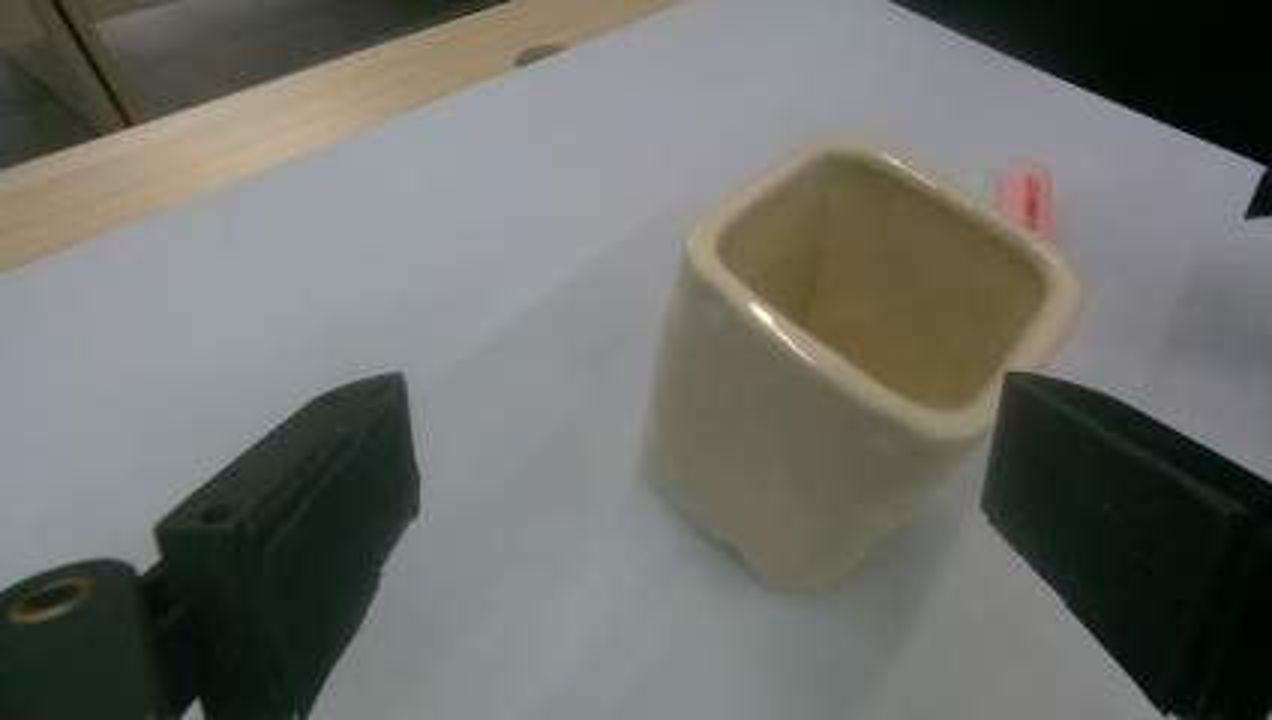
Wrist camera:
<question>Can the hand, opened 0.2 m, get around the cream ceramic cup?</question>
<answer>Yep</answer>
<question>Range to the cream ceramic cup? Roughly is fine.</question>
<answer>About 0.21 m from the camera.</answer>
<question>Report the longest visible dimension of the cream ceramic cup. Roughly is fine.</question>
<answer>0.12 m or so.</answer>
